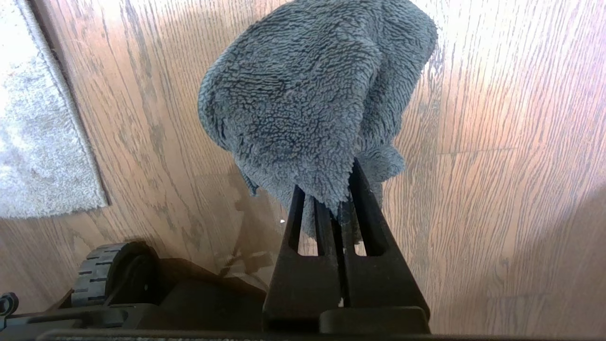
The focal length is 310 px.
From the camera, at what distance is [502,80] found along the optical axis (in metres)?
0.423

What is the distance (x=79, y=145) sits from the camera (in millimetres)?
449

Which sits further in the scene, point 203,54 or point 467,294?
point 467,294

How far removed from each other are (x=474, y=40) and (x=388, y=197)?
0.254 m

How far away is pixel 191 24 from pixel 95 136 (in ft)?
0.741

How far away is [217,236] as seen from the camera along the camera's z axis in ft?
1.721

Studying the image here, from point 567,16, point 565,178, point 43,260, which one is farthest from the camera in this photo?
point 43,260

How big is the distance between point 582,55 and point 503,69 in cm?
10.5

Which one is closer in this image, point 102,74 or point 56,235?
point 102,74

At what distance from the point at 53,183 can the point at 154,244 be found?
177 mm

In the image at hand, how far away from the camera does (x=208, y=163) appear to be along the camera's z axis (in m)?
0.471

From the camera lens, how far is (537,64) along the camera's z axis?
1.363ft

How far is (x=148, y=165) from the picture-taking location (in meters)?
0.473

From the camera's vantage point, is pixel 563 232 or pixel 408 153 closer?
pixel 408 153

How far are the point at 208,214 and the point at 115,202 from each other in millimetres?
154

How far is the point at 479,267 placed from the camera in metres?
0.552

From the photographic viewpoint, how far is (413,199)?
0.496 meters

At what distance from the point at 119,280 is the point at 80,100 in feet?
0.881

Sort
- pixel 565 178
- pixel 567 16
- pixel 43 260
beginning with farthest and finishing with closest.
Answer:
pixel 43 260 > pixel 565 178 > pixel 567 16

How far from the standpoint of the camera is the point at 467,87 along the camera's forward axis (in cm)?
42.7

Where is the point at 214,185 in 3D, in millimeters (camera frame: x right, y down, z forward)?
(-138, 28, 486)

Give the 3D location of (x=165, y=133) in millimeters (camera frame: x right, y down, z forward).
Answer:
(-202, -51, 453)

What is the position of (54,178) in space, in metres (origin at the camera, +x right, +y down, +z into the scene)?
(-0.370, 0.016, 0.454)
